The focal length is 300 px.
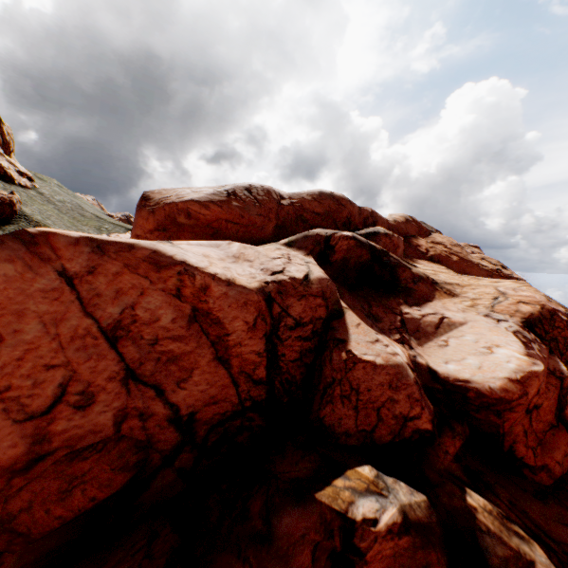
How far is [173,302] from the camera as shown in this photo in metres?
13.7

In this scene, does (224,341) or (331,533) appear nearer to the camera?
(331,533)

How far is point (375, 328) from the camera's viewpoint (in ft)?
54.1

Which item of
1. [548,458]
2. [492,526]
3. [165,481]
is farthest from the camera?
[548,458]

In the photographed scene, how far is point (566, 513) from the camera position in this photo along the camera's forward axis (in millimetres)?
12772

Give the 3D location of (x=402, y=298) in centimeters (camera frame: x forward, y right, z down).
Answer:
(2003, 788, 91)

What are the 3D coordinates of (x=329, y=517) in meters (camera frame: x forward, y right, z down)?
(10.30, 1.54, 7.82)

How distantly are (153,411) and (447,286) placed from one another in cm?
2043

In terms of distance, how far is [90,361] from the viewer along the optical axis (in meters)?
11.6

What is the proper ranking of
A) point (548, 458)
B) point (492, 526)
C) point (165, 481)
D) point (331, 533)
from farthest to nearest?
point (548, 458) > point (165, 481) > point (492, 526) > point (331, 533)

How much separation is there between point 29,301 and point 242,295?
7.79m

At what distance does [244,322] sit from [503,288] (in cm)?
1924

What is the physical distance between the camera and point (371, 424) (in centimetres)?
1326

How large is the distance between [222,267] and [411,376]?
10.4m

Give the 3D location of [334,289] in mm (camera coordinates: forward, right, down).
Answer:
(17238, 2882, 299)

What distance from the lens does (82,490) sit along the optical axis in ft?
34.7

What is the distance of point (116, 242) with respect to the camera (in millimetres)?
12945

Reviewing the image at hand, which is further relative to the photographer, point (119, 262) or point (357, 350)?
point (357, 350)

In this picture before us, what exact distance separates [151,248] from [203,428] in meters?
8.47

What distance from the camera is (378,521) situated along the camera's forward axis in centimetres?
949

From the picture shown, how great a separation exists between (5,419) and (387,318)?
17.2 metres

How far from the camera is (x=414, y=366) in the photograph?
15.4 metres

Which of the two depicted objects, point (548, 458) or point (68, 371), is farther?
point (548, 458)
